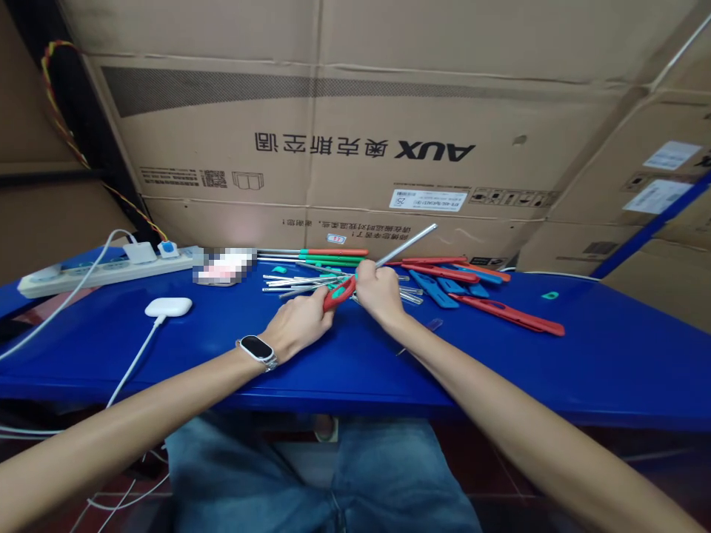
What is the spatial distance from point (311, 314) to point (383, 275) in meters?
0.118

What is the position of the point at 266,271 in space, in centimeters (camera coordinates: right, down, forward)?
(-22.1, 1.5, 55.5)

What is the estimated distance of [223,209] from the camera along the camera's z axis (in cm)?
47.2

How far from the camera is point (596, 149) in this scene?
487mm

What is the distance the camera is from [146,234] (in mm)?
479

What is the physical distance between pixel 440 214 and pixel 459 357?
37.9 centimetres

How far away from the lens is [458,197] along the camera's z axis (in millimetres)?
508

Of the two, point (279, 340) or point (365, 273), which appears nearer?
point (279, 340)

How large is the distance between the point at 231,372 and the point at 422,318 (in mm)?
343

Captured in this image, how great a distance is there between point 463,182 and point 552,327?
1.201ft

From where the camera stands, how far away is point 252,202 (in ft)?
1.543

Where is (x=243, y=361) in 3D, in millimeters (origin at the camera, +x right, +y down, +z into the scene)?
(-122, 135, 240)

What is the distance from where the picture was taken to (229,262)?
18.77 inches

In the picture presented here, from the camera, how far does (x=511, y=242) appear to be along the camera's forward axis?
0.608m

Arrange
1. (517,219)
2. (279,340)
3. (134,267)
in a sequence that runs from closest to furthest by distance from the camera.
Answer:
(279,340)
(134,267)
(517,219)

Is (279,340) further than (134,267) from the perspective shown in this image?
No

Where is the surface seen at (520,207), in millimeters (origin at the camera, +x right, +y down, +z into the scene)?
(325, -158, 542)

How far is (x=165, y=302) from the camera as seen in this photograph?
32.2 centimetres

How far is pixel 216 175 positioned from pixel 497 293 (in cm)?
66.4

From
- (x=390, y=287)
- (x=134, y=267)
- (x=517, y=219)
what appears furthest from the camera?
(x=517, y=219)

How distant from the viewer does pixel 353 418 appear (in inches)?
15.41

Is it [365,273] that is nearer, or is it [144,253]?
[365,273]

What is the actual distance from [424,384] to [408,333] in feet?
0.407
